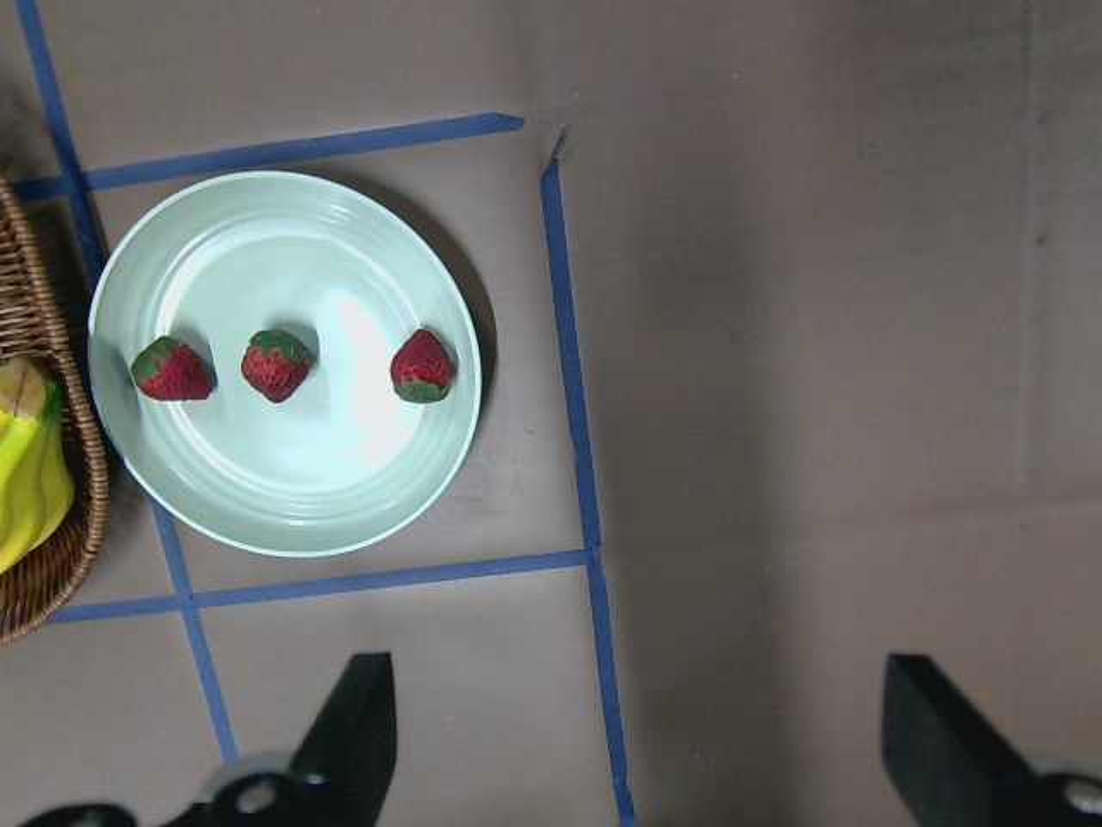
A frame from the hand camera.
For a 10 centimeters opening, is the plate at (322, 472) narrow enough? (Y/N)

N

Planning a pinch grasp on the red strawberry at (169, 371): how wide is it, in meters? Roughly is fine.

That'd be about 0.03 meters.

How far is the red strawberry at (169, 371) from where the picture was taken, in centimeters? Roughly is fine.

Close to 39 centimeters.

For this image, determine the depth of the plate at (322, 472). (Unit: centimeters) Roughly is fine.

Roughly 43 centimeters from the viewpoint.

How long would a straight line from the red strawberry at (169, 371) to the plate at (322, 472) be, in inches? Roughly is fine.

It comes to 4 inches.

